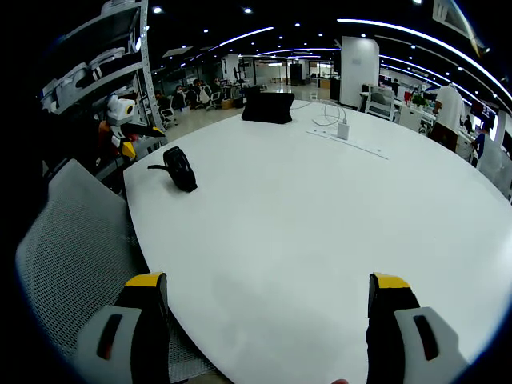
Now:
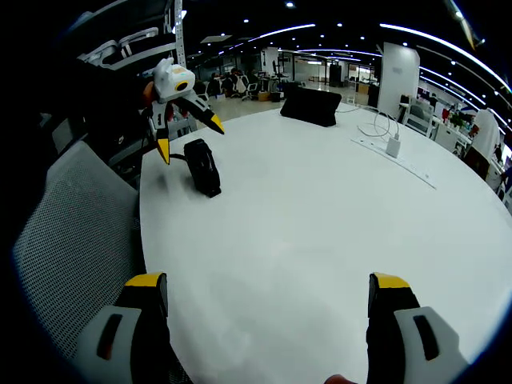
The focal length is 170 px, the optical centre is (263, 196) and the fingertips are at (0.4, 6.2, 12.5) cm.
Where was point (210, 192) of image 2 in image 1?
[189, 187]
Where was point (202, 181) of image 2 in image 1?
[180, 180]
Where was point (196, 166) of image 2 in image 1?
[175, 168]
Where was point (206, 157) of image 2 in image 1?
[183, 159]
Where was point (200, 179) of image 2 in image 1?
[180, 179]
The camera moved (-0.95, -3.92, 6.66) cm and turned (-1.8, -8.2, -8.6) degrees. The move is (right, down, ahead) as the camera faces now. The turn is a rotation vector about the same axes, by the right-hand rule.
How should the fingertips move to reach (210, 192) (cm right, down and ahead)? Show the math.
In image 1: (189, 187)
Lens distortion: small
Corrected for the turn = (189, 187) rotated by (1.8, 8.2, 8.6) degrees = (219, 174)
Disparity in y = 174 − 192 = -18 px
Pixels from centre = 174 − 196 = -22 px
Depth = (focal length × move down − pixels from centre × move ahead) ÷ disparity = (170 × (-3.92) − (-22) × 6.66) ÷ (-18) = (-666.4 − (-146.52)) ÷ (-18) = -519.88 ÷ (-18) = 28.9 cm
Right of the camera ≈ -9.1 cm
Down from the camera ≈ -0.9 cm
From the fingertips = (right, down, depth) − fingertips = (-9.1, -0.9, 28.9) − (0.4, 6.2, 12.5) = (-9.5, -7.1, 16.4) cm
Between the fingers? no
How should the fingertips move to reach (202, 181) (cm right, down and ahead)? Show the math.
In image 1: (180, 180)
Lens distortion: too large to triangulate
Estimated depth ≈ 28.6 cm
Right of the camera ≈ -10.6 cm
Down from the camera ≈ -2.8 cm
From the fingertips = (right, down, depth) − fingertips = (-10.6, -2.8, 28.6) − (0.4, 6.2, 12.5) = (-11.0, -9.0, 16.1) cm
Between the fingers? no
